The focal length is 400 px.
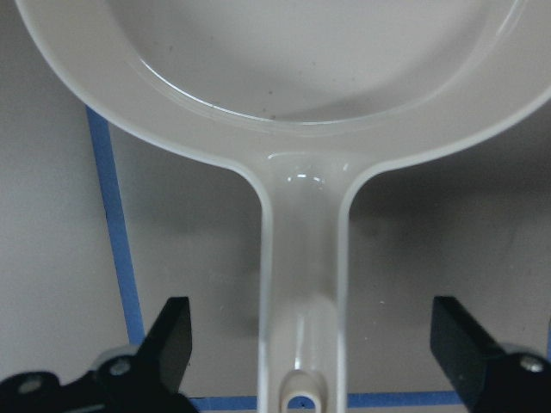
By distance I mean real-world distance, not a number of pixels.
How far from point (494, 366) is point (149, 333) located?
94 mm

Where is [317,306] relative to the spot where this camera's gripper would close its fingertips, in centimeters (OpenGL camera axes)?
(0.3, -0.3, -0.8)

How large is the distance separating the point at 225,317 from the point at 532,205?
0.181m

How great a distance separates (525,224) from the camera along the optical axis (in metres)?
0.219

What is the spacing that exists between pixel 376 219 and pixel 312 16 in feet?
0.354

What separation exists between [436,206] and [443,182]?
0.013 meters

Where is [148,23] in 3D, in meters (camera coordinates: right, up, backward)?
(-0.063, 0.085, -0.188)

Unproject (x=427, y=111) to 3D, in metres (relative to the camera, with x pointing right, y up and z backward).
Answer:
(0.067, 0.044, -0.187)

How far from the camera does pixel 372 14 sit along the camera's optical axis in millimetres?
191

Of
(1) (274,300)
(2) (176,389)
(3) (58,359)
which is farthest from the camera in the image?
(3) (58,359)

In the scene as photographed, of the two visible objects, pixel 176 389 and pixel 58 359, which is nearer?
pixel 176 389

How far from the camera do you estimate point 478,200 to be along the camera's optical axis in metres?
0.215

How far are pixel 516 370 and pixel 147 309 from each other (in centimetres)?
19.3

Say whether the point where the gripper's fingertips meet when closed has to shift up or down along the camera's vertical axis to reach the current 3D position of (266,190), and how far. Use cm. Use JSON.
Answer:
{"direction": "up", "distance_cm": 4.4}

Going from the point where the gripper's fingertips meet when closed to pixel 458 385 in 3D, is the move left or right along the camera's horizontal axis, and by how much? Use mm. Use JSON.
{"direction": "right", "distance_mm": 42}

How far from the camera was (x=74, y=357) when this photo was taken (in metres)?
0.242

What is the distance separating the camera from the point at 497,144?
0.682ft

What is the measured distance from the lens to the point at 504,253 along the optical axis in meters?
0.223

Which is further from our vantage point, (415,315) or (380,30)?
(415,315)

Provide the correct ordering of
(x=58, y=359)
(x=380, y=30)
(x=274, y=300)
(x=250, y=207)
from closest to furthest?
(x=274, y=300)
(x=380, y=30)
(x=250, y=207)
(x=58, y=359)

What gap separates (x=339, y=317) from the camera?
16.5 cm

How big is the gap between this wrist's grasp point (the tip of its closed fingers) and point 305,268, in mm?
15

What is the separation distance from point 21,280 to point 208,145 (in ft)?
0.502

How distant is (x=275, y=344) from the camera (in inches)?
6.47

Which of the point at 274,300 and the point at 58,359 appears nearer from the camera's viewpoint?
the point at 274,300

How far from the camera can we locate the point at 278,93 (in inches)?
7.88

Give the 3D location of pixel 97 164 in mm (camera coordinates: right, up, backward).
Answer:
(-97, 21, -211)
